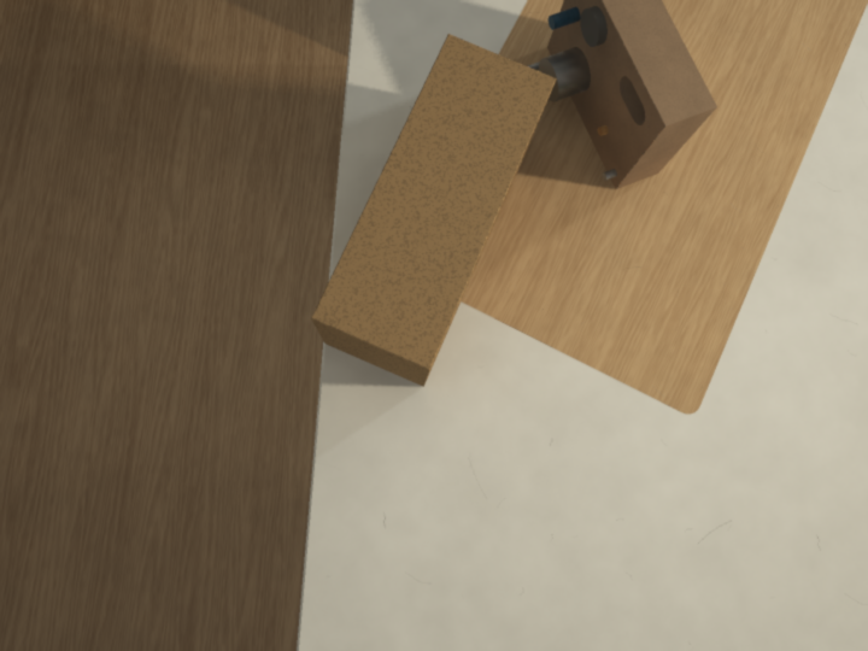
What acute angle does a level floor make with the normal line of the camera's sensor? About 78°
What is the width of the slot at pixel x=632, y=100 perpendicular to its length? About 0.9 inches
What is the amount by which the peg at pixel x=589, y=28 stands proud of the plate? About 0.3 inches
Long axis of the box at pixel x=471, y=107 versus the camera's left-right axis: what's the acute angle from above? About 67°
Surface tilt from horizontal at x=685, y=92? About 0°
